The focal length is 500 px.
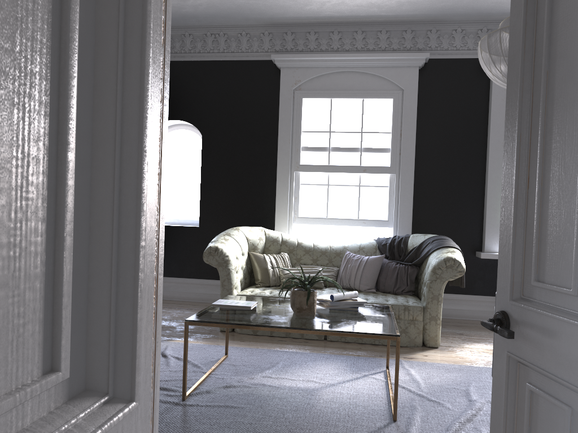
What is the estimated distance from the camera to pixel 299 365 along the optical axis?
433 centimetres

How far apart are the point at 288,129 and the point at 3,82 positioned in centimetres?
648

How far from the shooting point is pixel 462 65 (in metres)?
6.62

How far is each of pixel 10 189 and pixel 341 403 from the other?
10.9 ft

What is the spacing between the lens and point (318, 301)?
13.4ft

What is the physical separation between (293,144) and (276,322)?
3873 mm

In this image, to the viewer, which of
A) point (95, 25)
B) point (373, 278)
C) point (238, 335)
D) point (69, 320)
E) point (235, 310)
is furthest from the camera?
point (373, 278)

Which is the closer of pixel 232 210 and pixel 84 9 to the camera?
pixel 84 9

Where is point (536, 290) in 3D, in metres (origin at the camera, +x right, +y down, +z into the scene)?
(0.74, 0.19, 1.49)

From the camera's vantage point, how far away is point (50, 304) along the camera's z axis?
564 millimetres

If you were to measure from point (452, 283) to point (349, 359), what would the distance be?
6.23 ft

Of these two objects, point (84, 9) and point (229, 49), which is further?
point (229, 49)

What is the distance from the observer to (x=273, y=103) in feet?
23.0

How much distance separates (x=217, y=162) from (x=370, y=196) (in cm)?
222

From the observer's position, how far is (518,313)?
1.55m

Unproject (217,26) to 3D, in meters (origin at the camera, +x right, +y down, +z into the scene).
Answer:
(-1.00, -2.79, 6.99)

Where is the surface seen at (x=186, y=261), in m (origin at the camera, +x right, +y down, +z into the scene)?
(-1.48, 0.50, 7.25)

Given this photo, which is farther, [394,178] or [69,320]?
[394,178]

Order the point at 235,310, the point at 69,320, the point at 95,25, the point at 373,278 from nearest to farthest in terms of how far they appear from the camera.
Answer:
the point at 69,320, the point at 95,25, the point at 235,310, the point at 373,278

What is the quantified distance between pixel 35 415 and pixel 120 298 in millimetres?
173

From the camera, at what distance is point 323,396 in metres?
3.63

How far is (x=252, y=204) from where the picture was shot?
23.2 ft

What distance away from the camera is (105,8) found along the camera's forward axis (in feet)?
2.08
